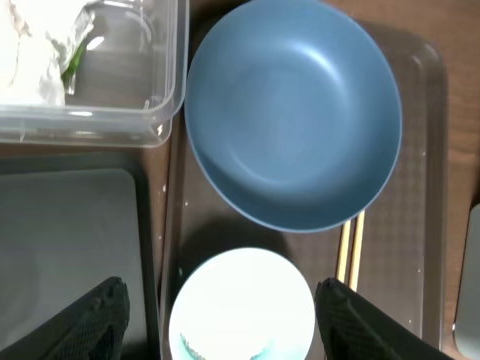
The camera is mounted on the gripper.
From where the picture was taken, the chopstick at (357, 238) is about 33.4 cm away.
The along-axis distance from the fingertips to the blue bowl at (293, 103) works out to 25.2 cm.
The left/right displacement of the chopstick at (357, 238) relative to the tool tip is 14.0 cm to the right.
